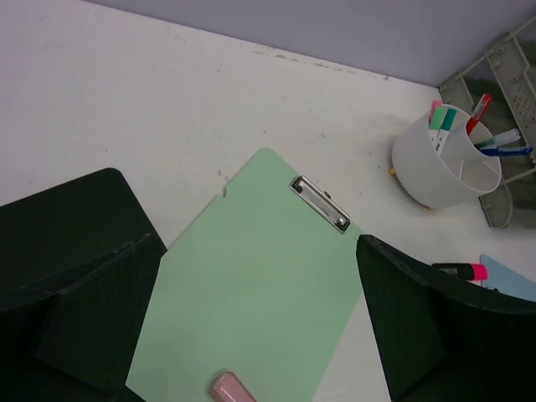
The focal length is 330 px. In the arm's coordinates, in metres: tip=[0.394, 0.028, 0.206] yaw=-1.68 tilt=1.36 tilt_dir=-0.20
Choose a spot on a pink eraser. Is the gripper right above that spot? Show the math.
Pink eraser: pixel (228, 389)
Where the gripper would land: (178, 307)
Offset right in the image ≈ 0.051 m
Offset up in the image ≈ -0.072 m
Image right, in the arm's axes = (cos(yaw), sin(yaw)) = (cos(-1.68), sin(-1.68)) = (-0.109, -0.994)
Image up, in the arm's axes = (-sin(yaw), cos(yaw)) = (0.994, -0.109)
Move = offset right * image right + offset up * image up = 0.051 * (-0.109, -0.994) + (-0.072) * (0.994, -0.109) = (-0.077, -0.043) m
Goal = tip + move = (0.394, 0.028) + (-0.077, -0.043) = (0.317, -0.015) m
Distance to move = sqrt((-0.077)^2 + (-0.043)^2) = 0.088 m
Lined up (within 0.02 m)? 0.088 >= 0.02, so no
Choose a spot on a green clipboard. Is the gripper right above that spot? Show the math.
Green clipboard: pixel (257, 291)
Where the gripper would land: (178, 307)
Offset right in the image ≈ 0.084 m
Offset up in the image ≈ 0.023 m
Image right, in the arm's axes = (cos(yaw), sin(yaw)) = (cos(-1.68), sin(-1.68)) = (-0.109, -0.994)
Image up, in the arm's axes = (-sin(yaw), cos(yaw)) = (0.994, -0.109)
Move = offset right * image right + offset up * image up = 0.084 * (-0.109, -0.994) + 0.023 * (0.994, -0.109) = (0.014, -0.086) m
Goal = tip + move = (0.394, 0.028) + (0.014, -0.086) = (0.408, -0.058) m
Distance to move = sqrt(0.014^2 + (-0.086)^2) = 0.087 m
Lined up (within 0.02 m)? 0.087 >= 0.02, so no
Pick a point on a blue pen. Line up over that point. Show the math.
Blue pen: pixel (492, 152)
Where the gripper would land: (178, 307)
Offset right in the image ≈ 0.378 m
Offset up in the image ≈ 0.209 m
Image right, in the arm's axes = (cos(yaw), sin(yaw)) = (cos(-1.68), sin(-1.68)) = (-0.109, -0.994)
Image up, in the arm's axes = (-sin(yaw), cos(yaw)) = (0.994, -0.109)
Move = offset right * image right + offset up * image up = 0.378 * (-0.109, -0.994) + 0.209 * (0.994, -0.109) = (0.167, -0.399) m
Goal = tip + move = (0.394, 0.028) + (0.167, -0.399) = (0.561, -0.371) m
Distance to move = sqrt(0.167^2 + (-0.399)^2) = 0.433 m
Lined up already (within 0.02 m)? 0.433 >= 0.02, so no
